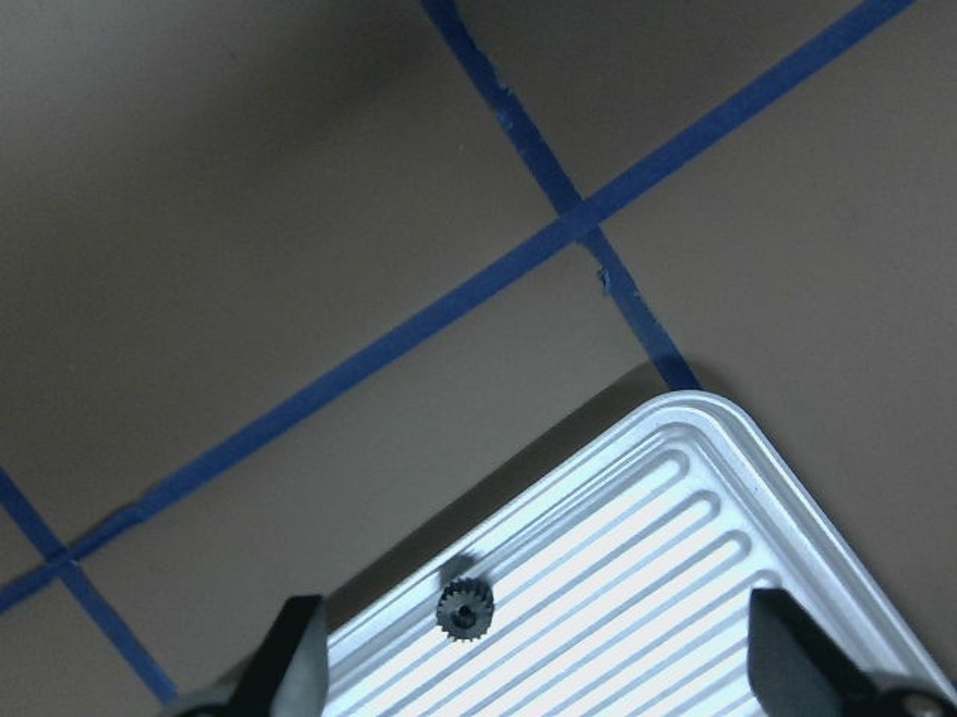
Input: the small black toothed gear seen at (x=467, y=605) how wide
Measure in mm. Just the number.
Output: 21
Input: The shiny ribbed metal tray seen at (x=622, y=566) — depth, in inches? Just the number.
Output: 10.4
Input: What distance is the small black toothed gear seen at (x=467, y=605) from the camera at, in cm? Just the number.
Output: 26.1
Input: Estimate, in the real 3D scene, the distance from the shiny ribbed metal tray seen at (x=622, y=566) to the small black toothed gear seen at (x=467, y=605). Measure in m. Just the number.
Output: 0.061
